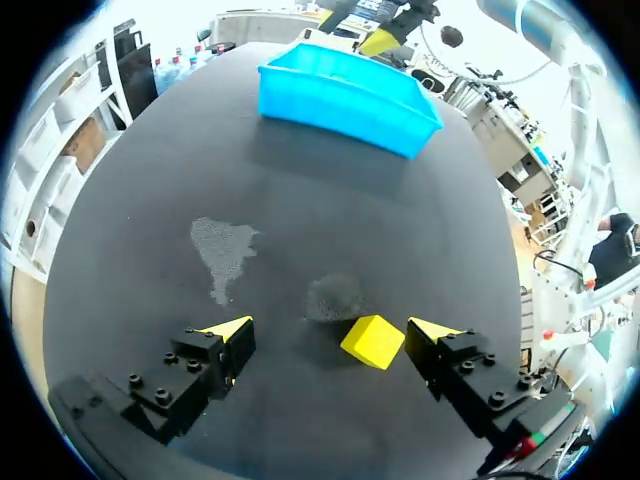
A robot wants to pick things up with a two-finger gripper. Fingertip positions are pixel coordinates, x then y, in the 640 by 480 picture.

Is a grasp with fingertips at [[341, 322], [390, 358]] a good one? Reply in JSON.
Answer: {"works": true}

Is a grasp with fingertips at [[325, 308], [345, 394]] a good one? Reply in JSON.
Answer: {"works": false, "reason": "slips"}

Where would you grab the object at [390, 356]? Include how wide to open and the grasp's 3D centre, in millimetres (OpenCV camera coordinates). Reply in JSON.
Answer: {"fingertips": [[336, 369], [389, 310]], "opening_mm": 65, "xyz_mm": [27, 73, 149]}

